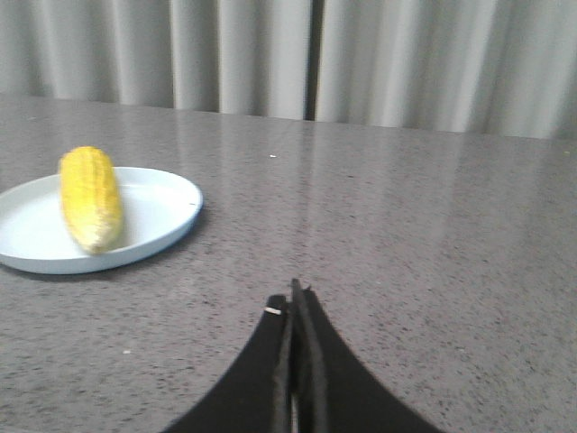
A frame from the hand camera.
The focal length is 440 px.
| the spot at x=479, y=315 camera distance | 314 millimeters |
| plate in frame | yep |
